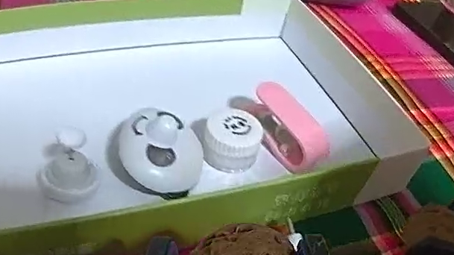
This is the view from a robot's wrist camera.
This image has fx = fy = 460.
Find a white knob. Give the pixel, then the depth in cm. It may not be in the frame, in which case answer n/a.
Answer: (67, 174), 18 centimeters
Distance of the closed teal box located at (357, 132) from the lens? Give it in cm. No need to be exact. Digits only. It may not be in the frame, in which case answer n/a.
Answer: n/a
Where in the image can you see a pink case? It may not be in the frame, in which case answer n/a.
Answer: (293, 133)
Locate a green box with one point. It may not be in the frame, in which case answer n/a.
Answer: (115, 230)
